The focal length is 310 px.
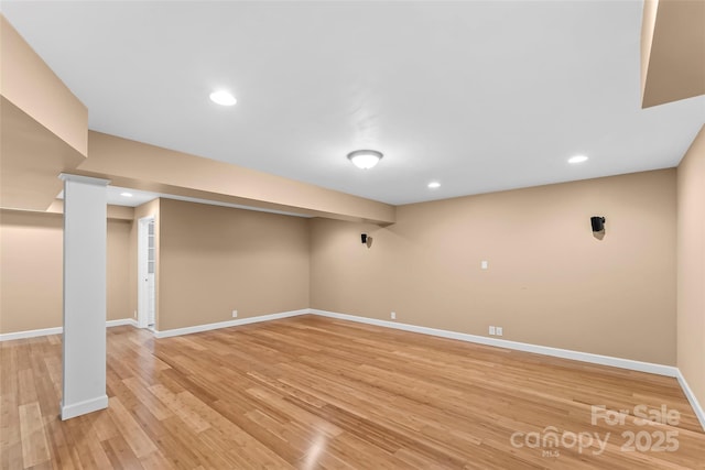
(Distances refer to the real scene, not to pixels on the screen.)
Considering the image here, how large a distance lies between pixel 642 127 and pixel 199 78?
134 inches

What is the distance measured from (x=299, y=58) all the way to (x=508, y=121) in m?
1.75

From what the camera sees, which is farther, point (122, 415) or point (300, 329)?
point (300, 329)

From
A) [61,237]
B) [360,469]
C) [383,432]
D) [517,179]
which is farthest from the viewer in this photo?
[61,237]

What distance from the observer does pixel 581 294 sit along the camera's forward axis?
425cm

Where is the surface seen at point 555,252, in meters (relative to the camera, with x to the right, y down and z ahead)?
(2.95, 0.26, 4.48)

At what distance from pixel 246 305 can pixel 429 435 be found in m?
5.02

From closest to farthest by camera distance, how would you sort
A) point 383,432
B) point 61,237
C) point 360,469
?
point 360,469 → point 383,432 → point 61,237

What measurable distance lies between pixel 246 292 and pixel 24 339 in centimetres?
367

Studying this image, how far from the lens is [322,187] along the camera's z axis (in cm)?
486

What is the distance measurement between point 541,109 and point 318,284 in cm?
629

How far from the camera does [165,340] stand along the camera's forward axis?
5.16 m

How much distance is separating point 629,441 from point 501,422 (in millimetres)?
897

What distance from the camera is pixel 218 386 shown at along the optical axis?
3.37 m

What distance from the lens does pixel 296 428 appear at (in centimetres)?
255

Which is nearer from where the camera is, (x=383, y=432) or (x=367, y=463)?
(x=367, y=463)

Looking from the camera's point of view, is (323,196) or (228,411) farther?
(323,196)

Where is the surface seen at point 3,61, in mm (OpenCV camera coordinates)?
(-1565, -781, 1389)

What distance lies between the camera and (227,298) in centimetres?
627

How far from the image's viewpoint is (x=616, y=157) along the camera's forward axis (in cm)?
339

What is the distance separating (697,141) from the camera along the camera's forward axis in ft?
9.06

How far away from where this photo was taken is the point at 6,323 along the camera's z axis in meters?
5.32

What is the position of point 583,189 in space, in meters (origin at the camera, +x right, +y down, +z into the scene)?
(3.21, -0.63, 4.31)
